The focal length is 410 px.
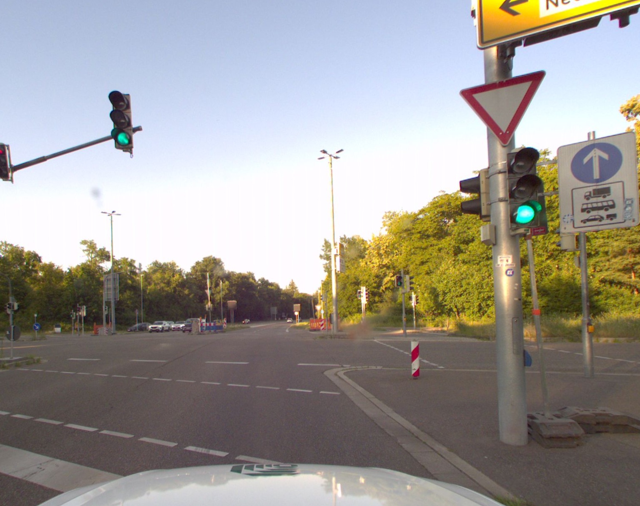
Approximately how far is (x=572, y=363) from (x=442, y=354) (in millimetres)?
3375

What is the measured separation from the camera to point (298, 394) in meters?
7.34

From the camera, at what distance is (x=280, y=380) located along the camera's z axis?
8820 mm

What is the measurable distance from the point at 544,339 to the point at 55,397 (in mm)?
17066

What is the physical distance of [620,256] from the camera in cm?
3953

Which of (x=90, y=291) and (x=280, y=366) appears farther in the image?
(x=90, y=291)

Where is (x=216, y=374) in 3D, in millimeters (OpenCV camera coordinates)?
(-2591, 2974, 9672)

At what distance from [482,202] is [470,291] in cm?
3799

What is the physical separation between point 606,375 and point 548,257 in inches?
1634

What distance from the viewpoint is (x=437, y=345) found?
16.3 metres

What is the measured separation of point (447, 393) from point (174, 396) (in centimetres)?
492

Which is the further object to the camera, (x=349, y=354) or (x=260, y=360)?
(x=349, y=354)

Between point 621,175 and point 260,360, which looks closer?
point 621,175

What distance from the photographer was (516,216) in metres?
4.89

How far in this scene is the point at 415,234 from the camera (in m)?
54.0

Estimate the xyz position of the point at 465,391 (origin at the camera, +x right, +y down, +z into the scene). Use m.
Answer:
(2.56, 2.48, 7.59)

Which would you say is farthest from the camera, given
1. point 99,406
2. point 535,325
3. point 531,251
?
point 535,325

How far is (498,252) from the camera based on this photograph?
5.06 metres

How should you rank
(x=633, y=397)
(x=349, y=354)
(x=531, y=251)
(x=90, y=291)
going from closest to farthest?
(x=531, y=251)
(x=633, y=397)
(x=349, y=354)
(x=90, y=291)

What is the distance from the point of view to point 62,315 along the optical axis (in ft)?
191

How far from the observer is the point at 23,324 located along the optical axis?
178 ft

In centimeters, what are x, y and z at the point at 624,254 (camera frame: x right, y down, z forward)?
(2548, 49, 3959)

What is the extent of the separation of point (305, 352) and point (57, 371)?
8179mm
